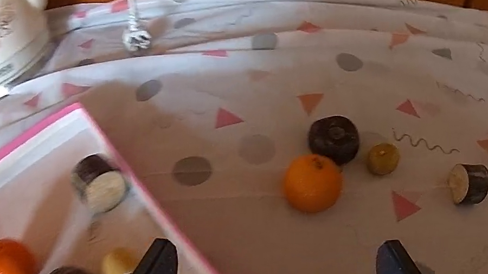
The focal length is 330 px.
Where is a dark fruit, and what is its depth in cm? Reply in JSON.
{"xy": [334, 138], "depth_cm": 25.3}
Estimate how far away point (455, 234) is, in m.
0.223
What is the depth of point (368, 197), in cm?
24.3
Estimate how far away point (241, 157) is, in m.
0.261
